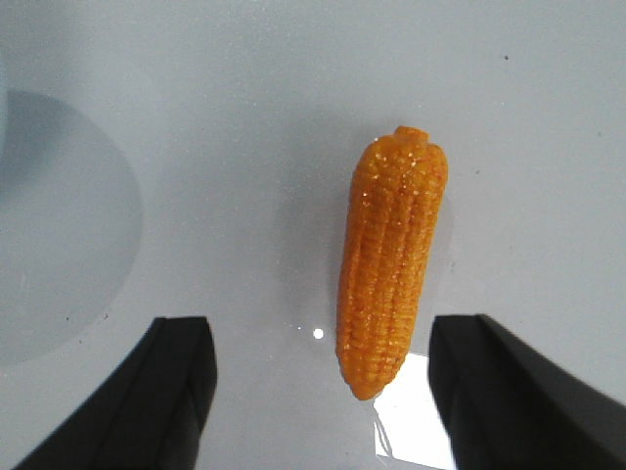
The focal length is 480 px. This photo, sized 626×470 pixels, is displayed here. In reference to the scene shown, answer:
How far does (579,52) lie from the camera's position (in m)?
0.265

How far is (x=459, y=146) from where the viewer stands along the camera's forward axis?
0.269 metres

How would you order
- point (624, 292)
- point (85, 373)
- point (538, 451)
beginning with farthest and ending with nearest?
point (85, 373) → point (624, 292) → point (538, 451)

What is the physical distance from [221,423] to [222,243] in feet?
0.336

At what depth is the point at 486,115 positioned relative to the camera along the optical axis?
26.8 centimetres

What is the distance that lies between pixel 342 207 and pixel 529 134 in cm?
10.9

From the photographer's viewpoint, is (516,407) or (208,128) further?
(208,128)

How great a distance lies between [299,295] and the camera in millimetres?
275

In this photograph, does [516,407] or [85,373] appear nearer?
[516,407]

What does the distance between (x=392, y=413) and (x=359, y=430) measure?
2.1 centimetres

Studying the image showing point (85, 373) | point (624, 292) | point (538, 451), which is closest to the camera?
point (538, 451)

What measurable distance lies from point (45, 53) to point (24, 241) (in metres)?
0.112

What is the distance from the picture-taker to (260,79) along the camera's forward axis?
27.9 cm

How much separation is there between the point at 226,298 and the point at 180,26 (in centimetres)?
16.0

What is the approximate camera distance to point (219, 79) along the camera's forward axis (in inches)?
11.04

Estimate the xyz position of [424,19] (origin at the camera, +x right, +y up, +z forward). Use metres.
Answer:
(0.064, 0.115, 0.272)

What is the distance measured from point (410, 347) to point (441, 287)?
3.8 centimetres

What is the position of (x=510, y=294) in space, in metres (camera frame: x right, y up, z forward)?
(0.110, -0.039, 0.265)

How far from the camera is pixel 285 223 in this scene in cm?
27.6

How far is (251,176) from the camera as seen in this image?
0.278 meters

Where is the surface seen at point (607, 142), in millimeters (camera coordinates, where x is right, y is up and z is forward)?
(161, 44, 263)

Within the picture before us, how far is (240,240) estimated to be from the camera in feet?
0.911
